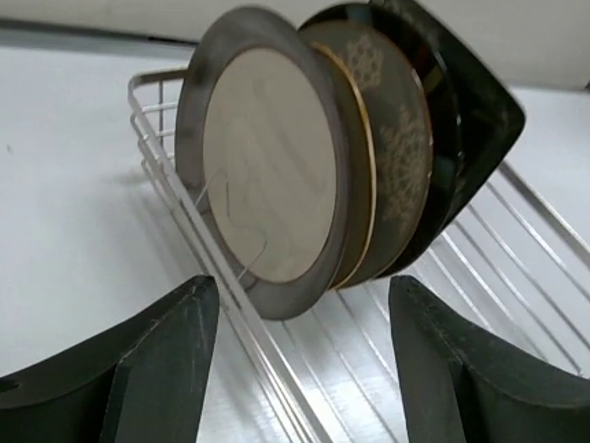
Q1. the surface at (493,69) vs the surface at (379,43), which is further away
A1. the surface at (493,69)

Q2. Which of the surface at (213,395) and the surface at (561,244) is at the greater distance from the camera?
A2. the surface at (561,244)

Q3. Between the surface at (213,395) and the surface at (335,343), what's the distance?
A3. 11.3 cm

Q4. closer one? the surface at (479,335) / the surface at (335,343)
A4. the surface at (479,335)

